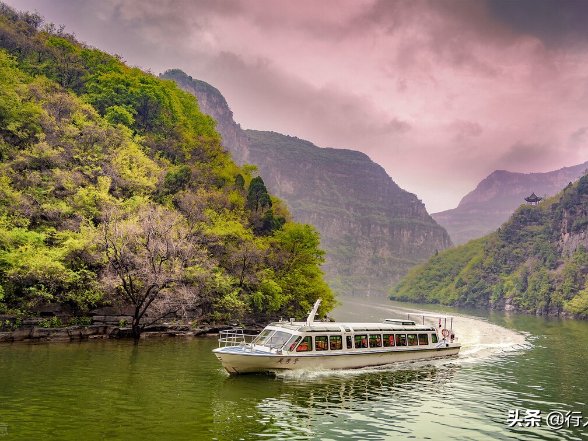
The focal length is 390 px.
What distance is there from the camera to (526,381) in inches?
1112

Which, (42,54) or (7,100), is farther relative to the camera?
(42,54)

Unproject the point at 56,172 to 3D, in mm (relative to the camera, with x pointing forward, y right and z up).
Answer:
(44204, -26721, 5416)

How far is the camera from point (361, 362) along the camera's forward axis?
2891 cm

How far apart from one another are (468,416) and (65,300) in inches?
1380

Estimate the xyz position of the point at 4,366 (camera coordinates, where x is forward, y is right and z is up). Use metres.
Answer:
(23.41, -17.26, -8.68)

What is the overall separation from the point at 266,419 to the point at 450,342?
25088 mm

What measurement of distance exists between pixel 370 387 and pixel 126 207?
110ft

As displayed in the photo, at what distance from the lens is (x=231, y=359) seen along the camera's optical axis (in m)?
24.3

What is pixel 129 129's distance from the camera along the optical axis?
207 ft

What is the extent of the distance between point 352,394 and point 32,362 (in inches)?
790

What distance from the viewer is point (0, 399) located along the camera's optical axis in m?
17.3

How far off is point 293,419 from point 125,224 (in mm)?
26813

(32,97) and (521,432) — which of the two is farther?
(32,97)

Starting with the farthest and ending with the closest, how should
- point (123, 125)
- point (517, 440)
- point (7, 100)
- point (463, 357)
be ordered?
point (123, 125)
point (7, 100)
point (463, 357)
point (517, 440)

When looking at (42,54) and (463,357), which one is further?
(42,54)

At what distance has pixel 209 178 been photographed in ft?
211

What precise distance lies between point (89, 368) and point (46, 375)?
274 cm

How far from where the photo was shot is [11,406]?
54.2 ft

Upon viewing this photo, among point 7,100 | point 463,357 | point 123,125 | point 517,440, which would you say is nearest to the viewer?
point 517,440

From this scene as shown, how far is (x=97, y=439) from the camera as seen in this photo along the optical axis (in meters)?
13.9

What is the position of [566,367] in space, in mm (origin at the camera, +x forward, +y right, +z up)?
(34300, 24189, -13046)

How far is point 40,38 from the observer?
7290 centimetres
